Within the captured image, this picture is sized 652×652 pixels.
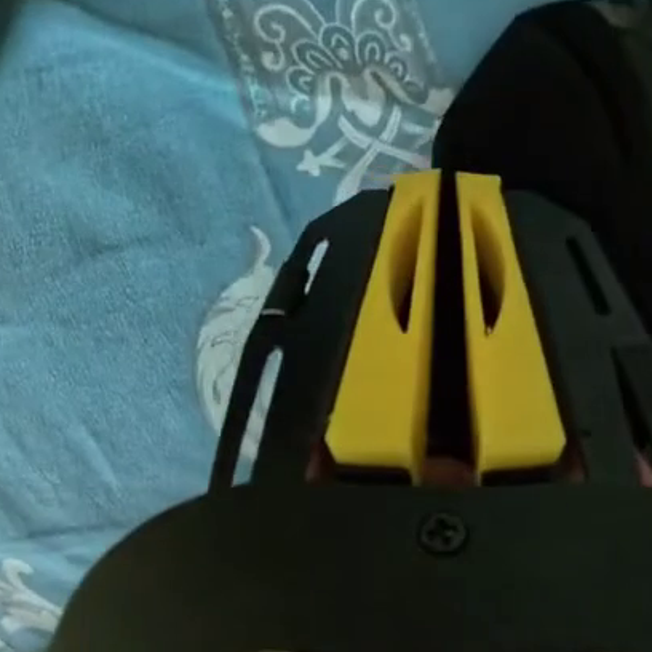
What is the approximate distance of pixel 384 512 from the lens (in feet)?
0.19

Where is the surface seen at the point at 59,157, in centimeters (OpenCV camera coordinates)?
(-14.1, -7.4, 20.5)

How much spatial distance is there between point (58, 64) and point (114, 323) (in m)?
0.14

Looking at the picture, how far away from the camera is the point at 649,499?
0.05 metres

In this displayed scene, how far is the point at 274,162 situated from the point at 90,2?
13.8 centimetres

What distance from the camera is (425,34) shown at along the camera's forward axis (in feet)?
0.77

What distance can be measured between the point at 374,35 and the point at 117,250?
0.622ft

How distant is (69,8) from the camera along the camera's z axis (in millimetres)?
186

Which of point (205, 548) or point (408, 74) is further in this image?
point (408, 74)

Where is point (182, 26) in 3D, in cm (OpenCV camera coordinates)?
(-8.6, -15.1, 20.4)

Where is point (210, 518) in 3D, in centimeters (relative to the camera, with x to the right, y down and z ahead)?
(-1.7, 2.7, 6.2)

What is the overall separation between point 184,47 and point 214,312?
140 mm

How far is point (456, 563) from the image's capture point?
0.172 ft

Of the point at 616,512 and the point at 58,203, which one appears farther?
the point at 58,203

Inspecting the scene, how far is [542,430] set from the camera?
65 millimetres

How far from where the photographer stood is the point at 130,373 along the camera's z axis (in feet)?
0.78

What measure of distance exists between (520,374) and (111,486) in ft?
0.81

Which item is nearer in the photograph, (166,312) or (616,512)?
(616,512)

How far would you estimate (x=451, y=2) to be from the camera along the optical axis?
0.23m

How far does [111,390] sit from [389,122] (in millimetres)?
215

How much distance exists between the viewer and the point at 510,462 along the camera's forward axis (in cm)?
6.6
